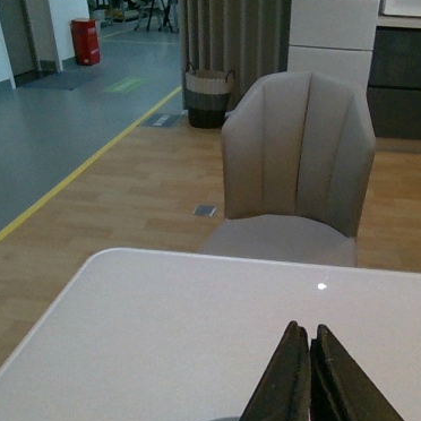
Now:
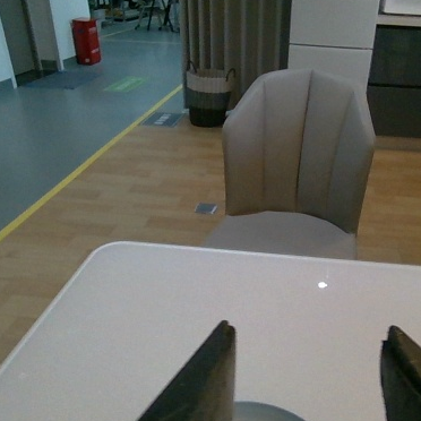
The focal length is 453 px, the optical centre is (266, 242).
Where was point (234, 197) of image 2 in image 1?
[233, 200]
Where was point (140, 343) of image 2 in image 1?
[136, 352]
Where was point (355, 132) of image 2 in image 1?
[355, 136]
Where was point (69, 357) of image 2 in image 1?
[63, 366]
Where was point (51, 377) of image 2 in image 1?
[45, 388]
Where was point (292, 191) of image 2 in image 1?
[291, 195]
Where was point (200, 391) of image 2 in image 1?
on the gripper
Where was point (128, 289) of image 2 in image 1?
[124, 296]
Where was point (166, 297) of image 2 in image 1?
[163, 304]
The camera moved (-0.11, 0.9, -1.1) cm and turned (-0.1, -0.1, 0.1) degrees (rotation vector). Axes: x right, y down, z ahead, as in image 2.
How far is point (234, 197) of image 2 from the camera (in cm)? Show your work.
Match in image 1: (233, 200)
Lens distortion: small
Corrected for the turn = (233, 200) rotated by (0.1, 0.1, -0.1) degrees = (234, 199)
Shift in y = 199 − 197 = 2 px, too small to triangulate
Estimated depth ≈ 118.9 cm
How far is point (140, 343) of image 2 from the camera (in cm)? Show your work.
Match in image 1: (136, 352)
Lens distortion: small
Corrected for the turn = (136, 352) rotated by (0.1, 0.1, -0.1) degrees = (137, 351)
Shift in y = 351 − 343 = 8 px, too small to triangulate
Estimated depth ≈ 59.5 cm
